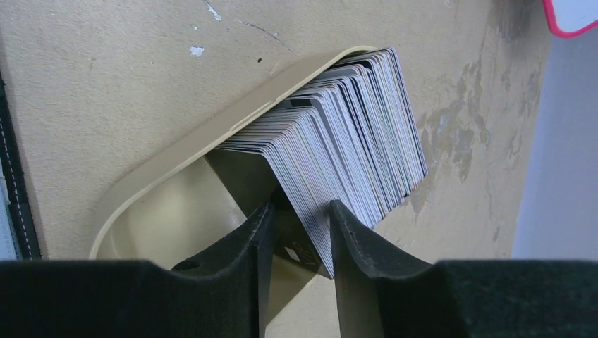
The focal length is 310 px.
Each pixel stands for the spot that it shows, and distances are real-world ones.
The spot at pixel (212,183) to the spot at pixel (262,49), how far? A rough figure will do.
approx. 8 cm
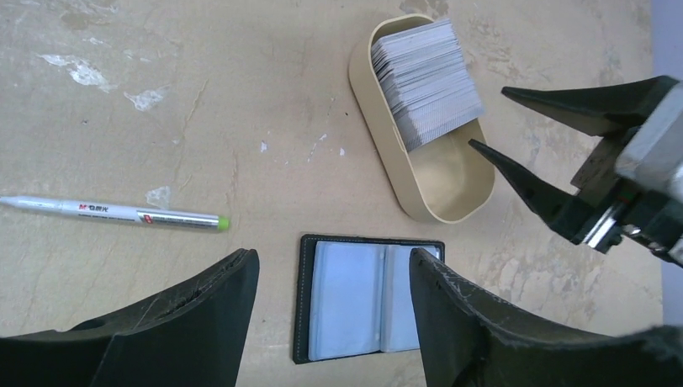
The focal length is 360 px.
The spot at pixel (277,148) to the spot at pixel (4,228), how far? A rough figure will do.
approx. 18 cm
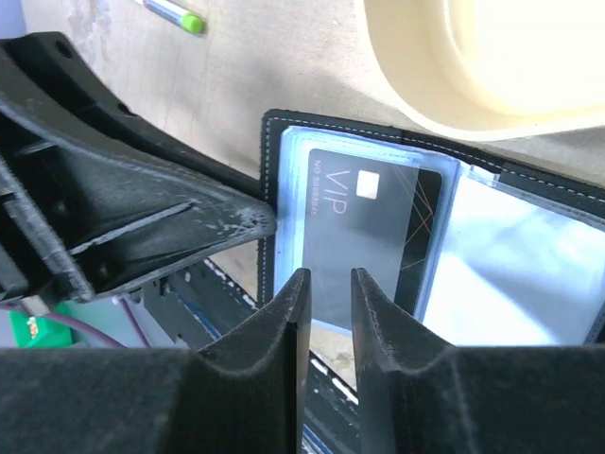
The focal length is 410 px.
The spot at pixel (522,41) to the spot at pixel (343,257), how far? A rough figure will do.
approx. 10 cm
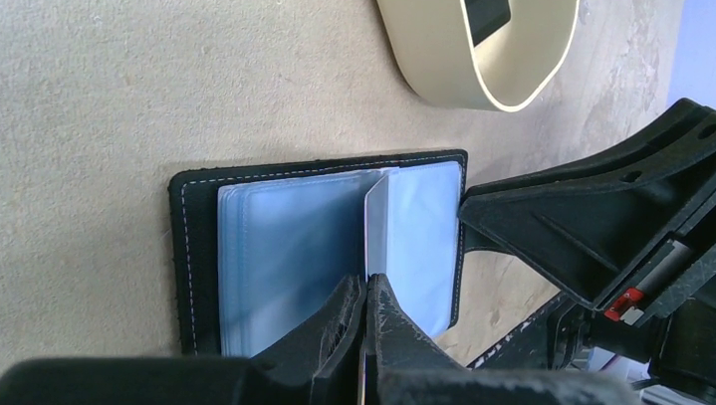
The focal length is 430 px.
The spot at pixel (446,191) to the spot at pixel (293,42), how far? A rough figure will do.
approx. 11 cm
